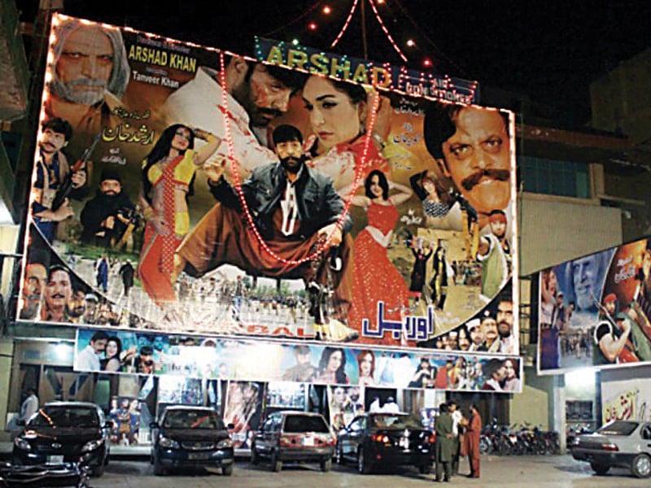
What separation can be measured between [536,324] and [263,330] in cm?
1193

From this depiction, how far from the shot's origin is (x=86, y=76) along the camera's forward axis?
24.2 metres

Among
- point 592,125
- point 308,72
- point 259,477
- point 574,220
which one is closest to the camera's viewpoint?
point 259,477

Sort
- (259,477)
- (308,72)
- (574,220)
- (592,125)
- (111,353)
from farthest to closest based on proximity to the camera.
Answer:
(592,125) → (574,220) → (308,72) → (111,353) → (259,477)

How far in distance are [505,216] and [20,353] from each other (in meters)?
17.8

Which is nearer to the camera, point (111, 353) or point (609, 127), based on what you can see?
point (111, 353)

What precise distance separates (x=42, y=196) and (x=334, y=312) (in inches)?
392

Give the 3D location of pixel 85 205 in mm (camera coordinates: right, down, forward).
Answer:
(-7317, -1180, 23344)

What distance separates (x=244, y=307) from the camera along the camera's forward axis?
24.6 m

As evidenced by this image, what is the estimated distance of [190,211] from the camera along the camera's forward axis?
24.6 metres

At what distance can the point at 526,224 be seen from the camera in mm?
33219

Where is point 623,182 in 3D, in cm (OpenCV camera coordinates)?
(1453, -299, 3725)

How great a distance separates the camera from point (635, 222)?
120ft

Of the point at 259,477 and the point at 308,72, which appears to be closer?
the point at 259,477

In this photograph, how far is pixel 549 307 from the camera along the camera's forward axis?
2891 cm

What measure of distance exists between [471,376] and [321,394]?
17.5ft

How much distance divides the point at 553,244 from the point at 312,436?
18030mm

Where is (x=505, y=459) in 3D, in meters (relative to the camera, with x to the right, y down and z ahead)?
(6.06, 7.26, 25.70)

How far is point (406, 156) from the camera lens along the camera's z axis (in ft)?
91.5

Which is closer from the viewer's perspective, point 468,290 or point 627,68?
point 468,290

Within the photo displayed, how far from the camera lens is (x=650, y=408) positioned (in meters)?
23.4

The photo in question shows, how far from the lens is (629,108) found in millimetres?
38406

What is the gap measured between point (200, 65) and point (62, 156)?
18.5ft
